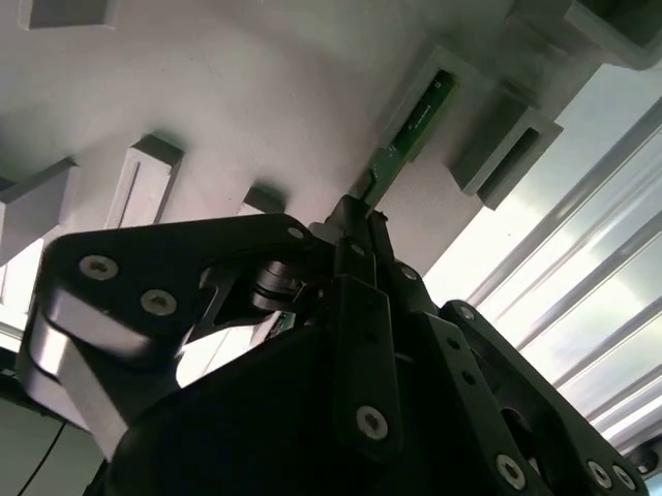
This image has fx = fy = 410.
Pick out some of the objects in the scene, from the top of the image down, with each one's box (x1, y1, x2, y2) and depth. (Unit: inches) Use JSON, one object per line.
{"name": "gray slotted block", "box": [380, 39, 493, 148], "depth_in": 4.9}
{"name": "gray slotted block", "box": [450, 89, 562, 209], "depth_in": 5.4}
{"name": "gray slotted block", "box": [106, 134, 183, 228], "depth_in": 6.3}
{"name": "gray slotted block", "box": [0, 159, 77, 266], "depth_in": 6.1}
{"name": "gray slotted block", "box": [237, 184, 285, 216], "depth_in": 6.8}

